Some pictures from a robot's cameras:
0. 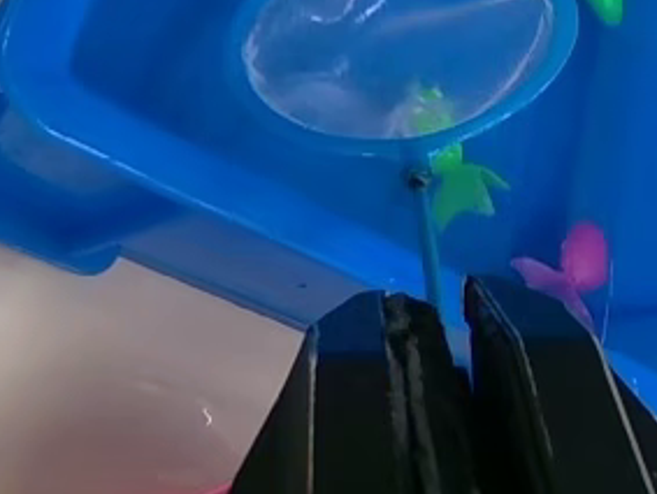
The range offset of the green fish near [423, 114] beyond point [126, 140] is five centimetres.
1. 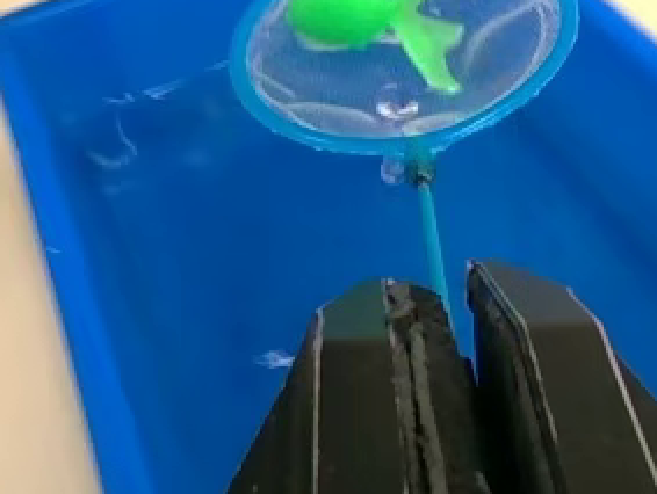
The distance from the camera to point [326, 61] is nineteen centimetres.
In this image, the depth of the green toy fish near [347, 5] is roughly nineteen centimetres.
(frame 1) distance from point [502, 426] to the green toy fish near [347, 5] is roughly thirteen centimetres
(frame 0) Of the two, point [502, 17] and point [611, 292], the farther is point [611, 292].
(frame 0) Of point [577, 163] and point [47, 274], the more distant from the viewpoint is point [577, 163].
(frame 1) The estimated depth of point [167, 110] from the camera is thirty-seven centimetres.
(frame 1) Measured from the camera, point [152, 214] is thirty-five centimetres away.
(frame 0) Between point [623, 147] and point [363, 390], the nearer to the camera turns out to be point [363, 390].
